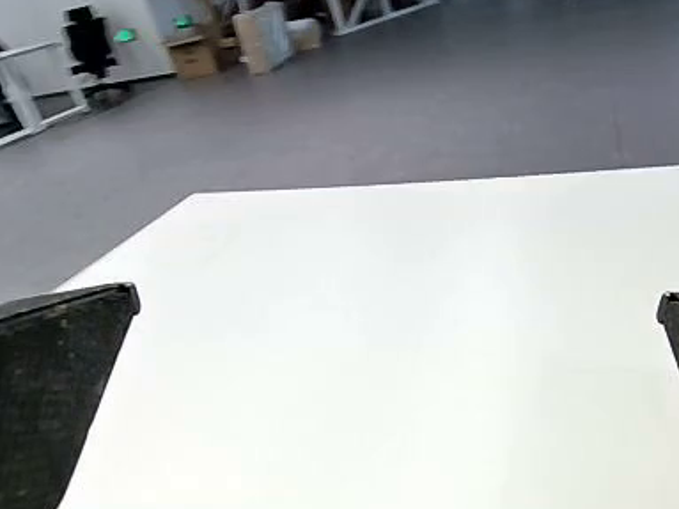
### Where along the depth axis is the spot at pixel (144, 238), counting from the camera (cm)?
Approximately 56.4 cm.

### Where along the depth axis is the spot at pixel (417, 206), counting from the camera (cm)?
Approximately 45.0 cm.

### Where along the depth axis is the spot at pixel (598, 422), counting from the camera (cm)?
Approximately 21.7 cm.

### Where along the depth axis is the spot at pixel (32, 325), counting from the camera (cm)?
Approximately 7.8 cm.

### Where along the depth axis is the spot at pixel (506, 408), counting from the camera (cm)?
Approximately 23.8 cm.

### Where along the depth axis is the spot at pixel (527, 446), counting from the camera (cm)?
Approximately 21.8 cm.

